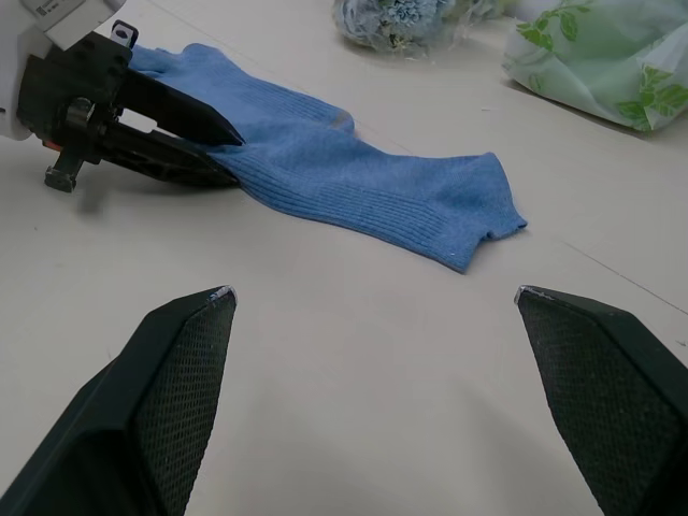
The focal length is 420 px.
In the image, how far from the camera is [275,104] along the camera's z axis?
31.4 cm

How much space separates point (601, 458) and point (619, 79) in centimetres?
36.4

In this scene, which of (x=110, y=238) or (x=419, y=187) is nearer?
(x=110, y=238)

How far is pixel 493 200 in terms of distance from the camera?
0.242 metres

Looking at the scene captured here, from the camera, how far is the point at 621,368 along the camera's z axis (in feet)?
0.215

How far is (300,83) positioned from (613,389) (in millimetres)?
348

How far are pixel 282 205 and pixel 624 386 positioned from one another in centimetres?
19.4

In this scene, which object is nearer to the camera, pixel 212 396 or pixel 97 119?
pixel 212 396

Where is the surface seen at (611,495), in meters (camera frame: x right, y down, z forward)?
(0.044, 0.039, 0.068)

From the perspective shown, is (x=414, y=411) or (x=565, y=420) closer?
(x=565, y=420)

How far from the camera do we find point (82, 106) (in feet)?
0.636

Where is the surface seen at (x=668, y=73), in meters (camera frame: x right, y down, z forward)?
(0.243, -0.137, 0.308)

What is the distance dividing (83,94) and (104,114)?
0.012 meters

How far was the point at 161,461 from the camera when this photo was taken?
62 mm

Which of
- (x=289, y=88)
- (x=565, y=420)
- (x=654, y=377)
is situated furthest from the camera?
(x=289, y=88)

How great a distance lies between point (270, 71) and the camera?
373 millimetres

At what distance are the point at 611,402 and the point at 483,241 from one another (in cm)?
16.8

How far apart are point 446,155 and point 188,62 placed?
235 mm

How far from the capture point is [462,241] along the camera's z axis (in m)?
0.221

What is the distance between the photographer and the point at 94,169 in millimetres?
245

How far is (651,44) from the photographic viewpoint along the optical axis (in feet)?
1.074

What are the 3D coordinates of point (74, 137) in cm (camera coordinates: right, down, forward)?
(-12.9, -5.7, 19.9)

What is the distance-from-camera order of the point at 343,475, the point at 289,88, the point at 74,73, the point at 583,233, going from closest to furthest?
the point at 343,475 < the point at 74,73 < the point at 583,233 < the point at 289,88
